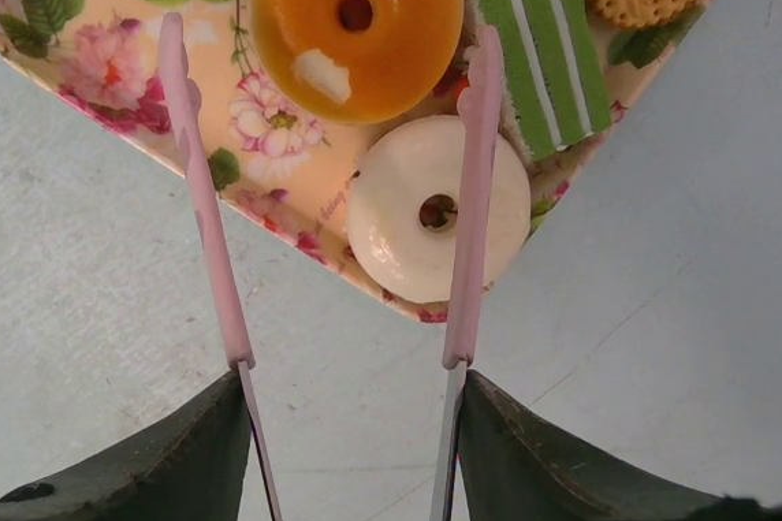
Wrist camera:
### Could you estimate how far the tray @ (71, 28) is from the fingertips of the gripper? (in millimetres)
Approximately 164 millimetres.

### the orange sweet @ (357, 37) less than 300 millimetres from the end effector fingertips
Yep.

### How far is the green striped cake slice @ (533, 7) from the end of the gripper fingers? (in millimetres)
Estimated at 140 millimetres.

